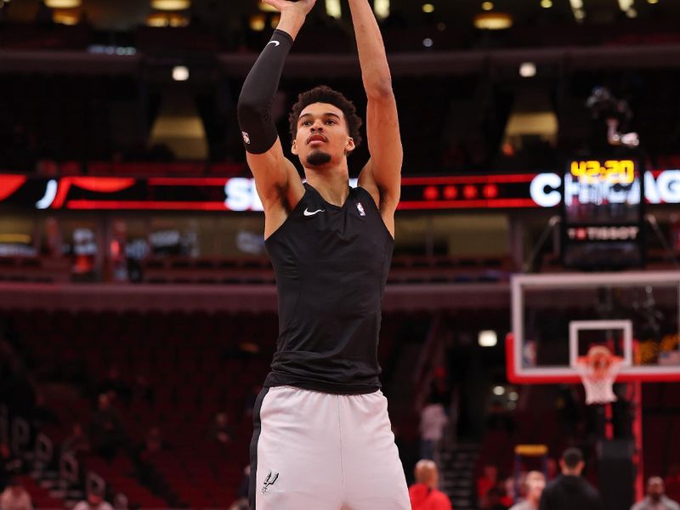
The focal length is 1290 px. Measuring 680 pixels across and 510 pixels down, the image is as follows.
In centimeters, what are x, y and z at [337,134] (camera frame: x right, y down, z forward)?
(-1, -39, 414)

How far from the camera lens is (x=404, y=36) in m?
30.5

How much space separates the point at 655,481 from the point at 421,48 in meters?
18.6

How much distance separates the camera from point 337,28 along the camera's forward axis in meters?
30.8

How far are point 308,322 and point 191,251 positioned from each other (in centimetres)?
2584

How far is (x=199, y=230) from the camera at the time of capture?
29594 mm

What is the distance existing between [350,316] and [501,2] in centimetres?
2985

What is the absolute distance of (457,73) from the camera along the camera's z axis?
98.5 ft

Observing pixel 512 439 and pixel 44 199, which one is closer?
pixel 512 439

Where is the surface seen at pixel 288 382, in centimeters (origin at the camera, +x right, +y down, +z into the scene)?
(-16, 39, 392)

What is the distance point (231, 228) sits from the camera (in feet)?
98.7

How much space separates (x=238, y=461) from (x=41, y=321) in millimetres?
7563

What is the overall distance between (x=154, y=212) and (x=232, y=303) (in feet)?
9.43

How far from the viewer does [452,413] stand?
23.3 meters

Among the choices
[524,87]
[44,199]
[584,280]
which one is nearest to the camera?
[584,280]

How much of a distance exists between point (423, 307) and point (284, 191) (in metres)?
22.6

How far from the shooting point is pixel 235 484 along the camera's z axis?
19609 mm

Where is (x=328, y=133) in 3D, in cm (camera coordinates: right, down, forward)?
(-4, -39, 412)

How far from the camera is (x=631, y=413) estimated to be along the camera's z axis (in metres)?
14.7

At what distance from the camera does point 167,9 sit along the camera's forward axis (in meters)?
32.9

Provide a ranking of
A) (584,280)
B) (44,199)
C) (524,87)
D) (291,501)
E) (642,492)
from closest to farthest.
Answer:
(291,501) → (584,280) → (642,492) → (44,199) → (524,87)

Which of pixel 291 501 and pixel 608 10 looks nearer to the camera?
pixel 291 501

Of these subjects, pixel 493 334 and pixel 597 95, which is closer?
pixel 597 95
